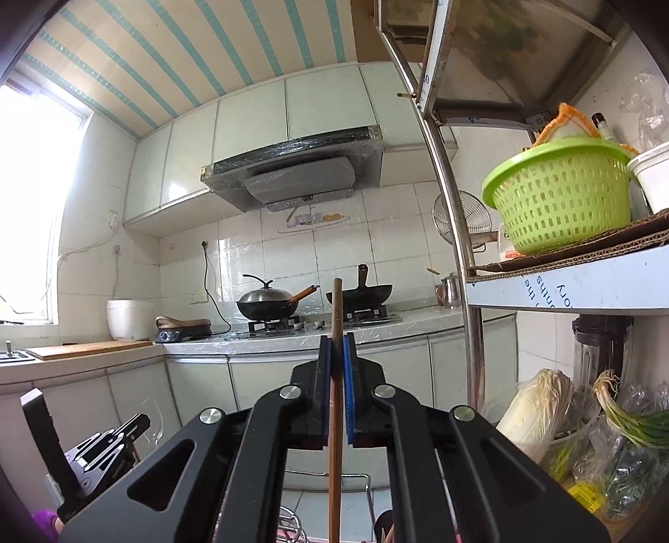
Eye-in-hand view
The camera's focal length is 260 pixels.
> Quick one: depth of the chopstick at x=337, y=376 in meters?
0.11 m
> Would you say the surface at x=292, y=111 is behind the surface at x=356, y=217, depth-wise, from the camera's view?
No
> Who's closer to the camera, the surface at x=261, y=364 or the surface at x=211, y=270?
The surface at x=261, y=364
